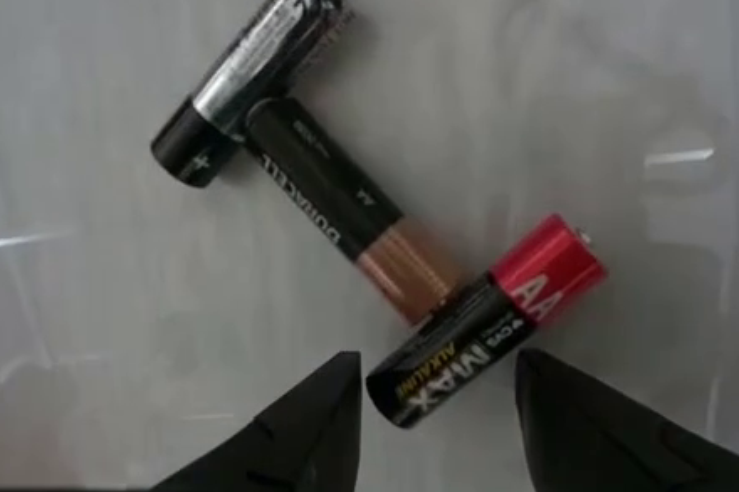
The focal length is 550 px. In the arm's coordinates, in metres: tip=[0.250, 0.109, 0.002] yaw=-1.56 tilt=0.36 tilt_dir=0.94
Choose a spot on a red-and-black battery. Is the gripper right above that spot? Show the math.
Red-and-black battery: pixel (486, 324)
Spot straight below the gripper: (435, 375)
Offset right in the image ≈ 0.011 m
Offset up in the image ≈ 0.014 m
Image right, in the arm's axes = (cos(yaw), sin(yaw)) = (cos(-1.56), sin(-1.56)) = (0.011, -1.000)
Image up, in the arm's axes = (-sin(yaw), cos(yaw)) = (1.000, 0.011)
Move = offset right × image right + offset up × image up = 0.011 × (0.011, -1.000) + 0.014 × (1.000, 0.011) = (0.014, -0.011) m
Goal = tip + move = (0.250, 0.109) + (0.014, -0.011) = (0.264, 0.098) m
Distance to move = √(0.014² + (-0.011)²) = 0.018 m
Lined up (within 0.02 m)? 0.018 < 0.02, so yes
